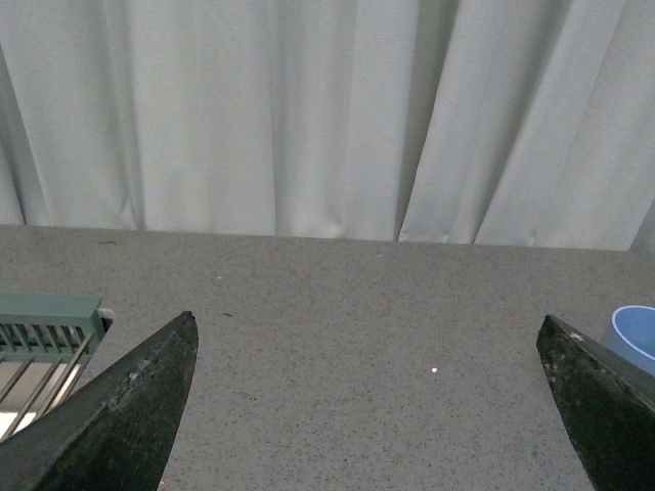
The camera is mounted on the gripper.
Q: Please estimate how far the blue cup lies ahead of the gripper tips along its pointing axis. Tell me briefly.
A: Looks like 8.9 in.
